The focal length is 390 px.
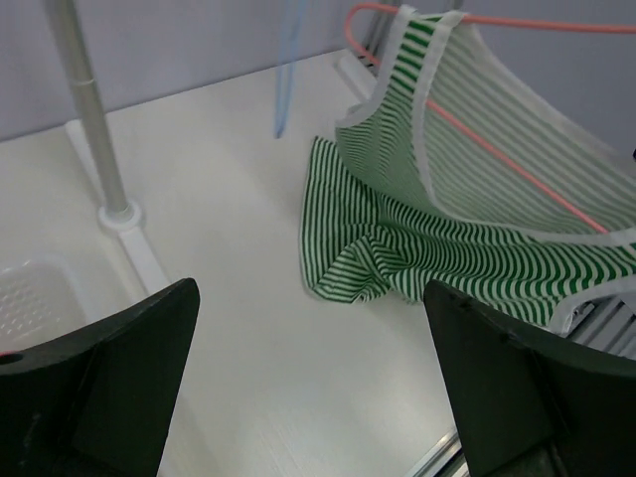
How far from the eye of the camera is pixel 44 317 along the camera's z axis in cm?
46.9

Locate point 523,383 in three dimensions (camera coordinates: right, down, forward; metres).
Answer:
(0.043, 0.030, 0.082)

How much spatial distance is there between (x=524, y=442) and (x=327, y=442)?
0.45 m

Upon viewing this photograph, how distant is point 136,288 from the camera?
51.5 centimetres

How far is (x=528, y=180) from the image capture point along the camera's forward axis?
31.4cm

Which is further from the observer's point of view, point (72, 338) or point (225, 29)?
point (225, 29)

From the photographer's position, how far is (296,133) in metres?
0.71

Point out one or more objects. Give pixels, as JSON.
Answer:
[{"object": "blue hanger", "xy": [287, 70]}]

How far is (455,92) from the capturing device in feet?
1.01

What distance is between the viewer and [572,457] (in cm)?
6.9

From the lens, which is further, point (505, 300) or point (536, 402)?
point (505, 300)

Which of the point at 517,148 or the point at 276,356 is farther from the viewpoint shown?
the point at 276,356

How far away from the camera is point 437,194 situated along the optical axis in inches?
15.19

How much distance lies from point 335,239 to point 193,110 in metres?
0.35

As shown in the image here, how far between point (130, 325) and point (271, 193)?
0.55m

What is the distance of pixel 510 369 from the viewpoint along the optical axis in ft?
0.29

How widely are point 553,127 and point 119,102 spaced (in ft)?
2.08

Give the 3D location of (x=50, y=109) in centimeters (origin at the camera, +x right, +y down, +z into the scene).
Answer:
(-40.4, -19.9, 57.4)
